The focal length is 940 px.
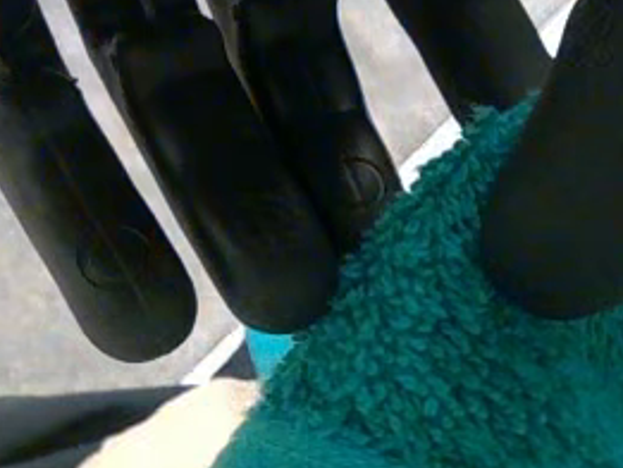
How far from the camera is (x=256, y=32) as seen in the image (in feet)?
0.46

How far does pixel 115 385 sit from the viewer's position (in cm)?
65.2

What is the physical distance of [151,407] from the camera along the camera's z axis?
33.3cm

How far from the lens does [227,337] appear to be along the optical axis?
66.9cm

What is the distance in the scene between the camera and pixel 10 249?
626mm

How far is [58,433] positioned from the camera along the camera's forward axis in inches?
13.17

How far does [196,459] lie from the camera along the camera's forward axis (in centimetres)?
28.9

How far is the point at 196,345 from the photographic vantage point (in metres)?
0.67

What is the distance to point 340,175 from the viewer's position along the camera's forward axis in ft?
0.43
